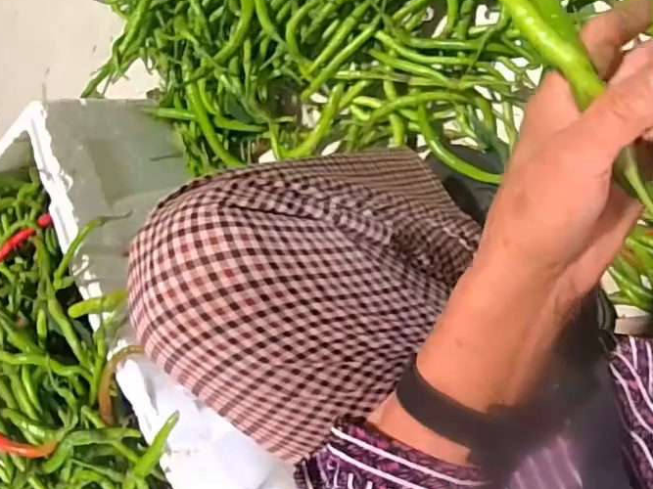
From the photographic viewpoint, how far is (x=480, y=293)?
259 millimetres

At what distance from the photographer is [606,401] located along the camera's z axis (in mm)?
322

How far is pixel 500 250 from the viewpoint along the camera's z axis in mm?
249

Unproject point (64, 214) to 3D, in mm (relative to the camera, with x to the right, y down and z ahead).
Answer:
(-298, -41, 628)

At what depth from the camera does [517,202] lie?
23.8 cm

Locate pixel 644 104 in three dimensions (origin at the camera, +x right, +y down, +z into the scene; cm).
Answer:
(12.0, -5.9, 20.8)

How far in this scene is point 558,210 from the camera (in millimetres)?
227

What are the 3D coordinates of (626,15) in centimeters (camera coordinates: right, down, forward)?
(13.0, -11.3, 24.2)

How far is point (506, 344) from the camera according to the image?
263 mm

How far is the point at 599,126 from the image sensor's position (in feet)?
0.70

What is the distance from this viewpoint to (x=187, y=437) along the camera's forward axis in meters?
0.64

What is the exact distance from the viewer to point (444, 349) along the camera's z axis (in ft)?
0.90
